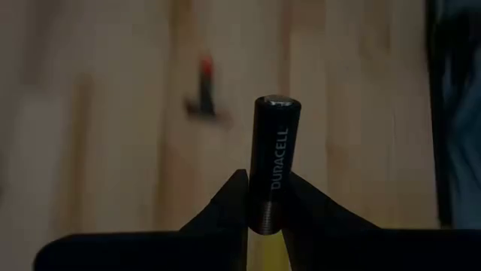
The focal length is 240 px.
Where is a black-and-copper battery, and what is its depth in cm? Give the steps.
Location: (278, 108)
Opposite edges: (251, 161), (290, 168)
Apparent size = sqrt((290 - 251)**2 + (168 - 161)**2) = 40 px
True size ~ 1.3 cm
Depth = focal length * true size / apparent size = 240 * 1.3 / 40 = 7.8 cm
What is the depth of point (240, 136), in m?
0.264
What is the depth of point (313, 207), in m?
0.070
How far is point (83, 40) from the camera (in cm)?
24.8
